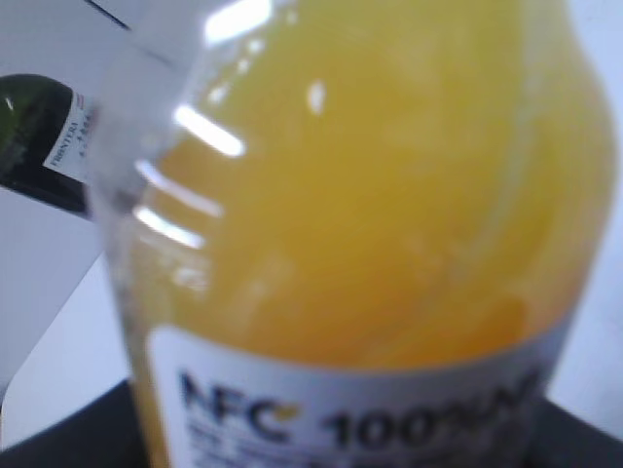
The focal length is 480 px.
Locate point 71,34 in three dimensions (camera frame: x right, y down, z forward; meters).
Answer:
(-0.189, -0.144, 0.380)

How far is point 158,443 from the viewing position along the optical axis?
7.5cm

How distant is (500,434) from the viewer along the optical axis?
7.2 cm

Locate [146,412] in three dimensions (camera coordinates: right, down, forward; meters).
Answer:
(-0.026, 0.030, 0.075)

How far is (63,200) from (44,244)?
234mm

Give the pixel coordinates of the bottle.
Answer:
[370,223]

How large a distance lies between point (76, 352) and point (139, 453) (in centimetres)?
40.5

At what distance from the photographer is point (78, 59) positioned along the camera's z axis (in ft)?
1.277

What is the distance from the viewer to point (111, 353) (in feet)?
1.245

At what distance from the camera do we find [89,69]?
395mm

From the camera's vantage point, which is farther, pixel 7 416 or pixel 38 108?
pixel 7 416

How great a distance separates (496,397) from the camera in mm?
80

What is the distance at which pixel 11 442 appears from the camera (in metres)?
0.438

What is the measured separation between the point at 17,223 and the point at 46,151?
238 mm

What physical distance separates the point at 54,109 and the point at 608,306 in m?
0.249

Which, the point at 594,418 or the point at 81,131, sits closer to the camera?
the point at 594,418

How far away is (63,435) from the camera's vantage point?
0.068 meters

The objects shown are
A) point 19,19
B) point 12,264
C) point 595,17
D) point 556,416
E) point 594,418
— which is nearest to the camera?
point 556,416
